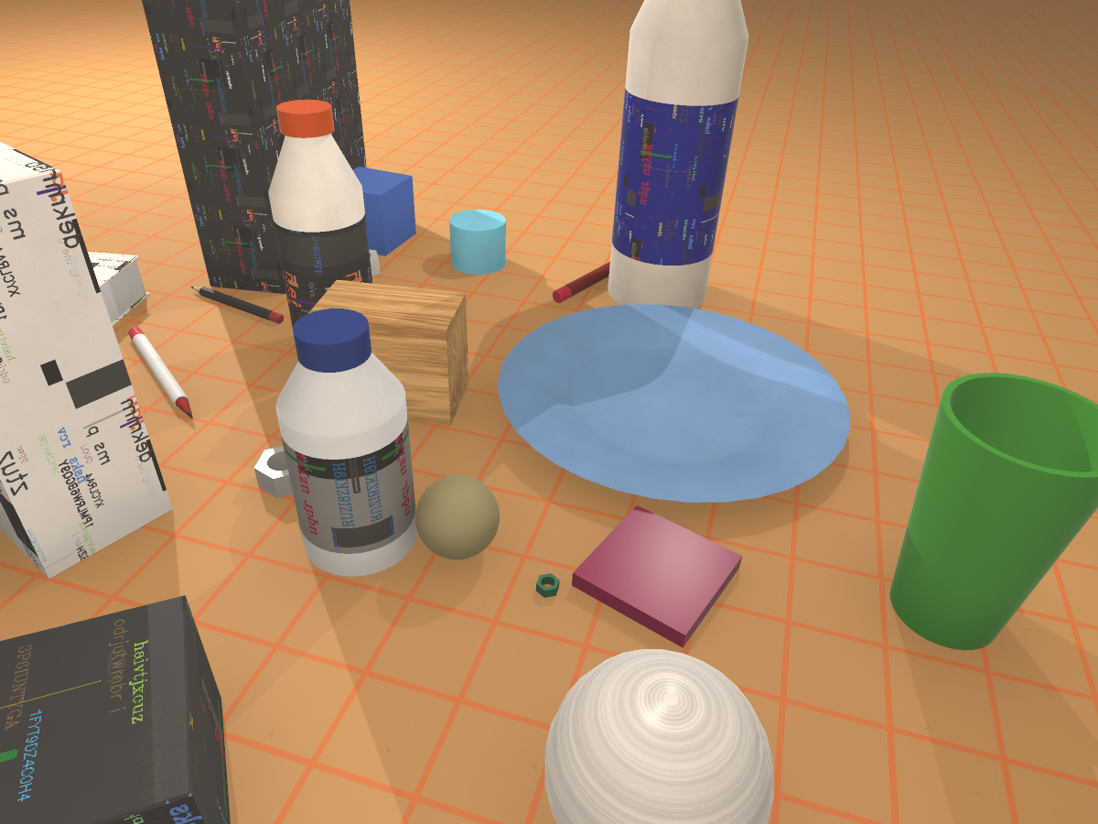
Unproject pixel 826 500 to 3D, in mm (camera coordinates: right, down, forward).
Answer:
(149, 47, 421)

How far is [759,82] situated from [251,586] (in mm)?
1122

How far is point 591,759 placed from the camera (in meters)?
0.230

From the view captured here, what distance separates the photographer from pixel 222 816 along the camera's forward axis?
0.259 metres

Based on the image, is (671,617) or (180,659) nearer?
(180,659)

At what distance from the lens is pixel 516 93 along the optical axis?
109.5 centimetres

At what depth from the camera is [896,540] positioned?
39.7cm

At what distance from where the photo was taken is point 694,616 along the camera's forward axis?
342mm

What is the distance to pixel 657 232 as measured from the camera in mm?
547

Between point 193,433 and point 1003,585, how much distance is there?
1.354ft

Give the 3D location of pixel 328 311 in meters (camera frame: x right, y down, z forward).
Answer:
(-0.092, -0.042, 0.328)

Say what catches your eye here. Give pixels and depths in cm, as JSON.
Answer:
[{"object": "bottle", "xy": [316, 208], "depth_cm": 44.7}, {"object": "cup", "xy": [994, 504], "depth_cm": 29.1}]

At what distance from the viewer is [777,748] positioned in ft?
0.992

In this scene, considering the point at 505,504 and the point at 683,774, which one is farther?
the point at 505,504

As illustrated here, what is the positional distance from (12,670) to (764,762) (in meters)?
0.236

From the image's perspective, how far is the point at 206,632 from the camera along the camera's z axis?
337 mm

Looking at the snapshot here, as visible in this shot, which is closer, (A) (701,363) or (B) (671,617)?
(B) (671,617)

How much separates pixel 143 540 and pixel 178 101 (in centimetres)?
30.3
